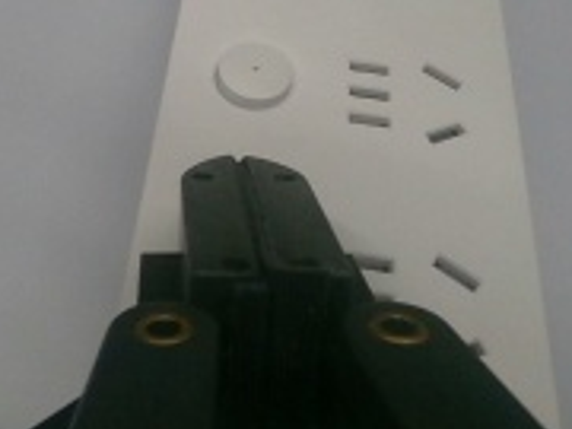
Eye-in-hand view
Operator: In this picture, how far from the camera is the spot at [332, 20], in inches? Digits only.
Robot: 5.8
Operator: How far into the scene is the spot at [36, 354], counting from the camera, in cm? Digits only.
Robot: 13.1
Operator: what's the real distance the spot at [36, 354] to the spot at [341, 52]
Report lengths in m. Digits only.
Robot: 0.086
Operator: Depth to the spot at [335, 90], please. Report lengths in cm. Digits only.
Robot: 13.8
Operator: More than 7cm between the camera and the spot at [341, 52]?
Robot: Yes
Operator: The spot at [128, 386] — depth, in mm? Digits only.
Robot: 62
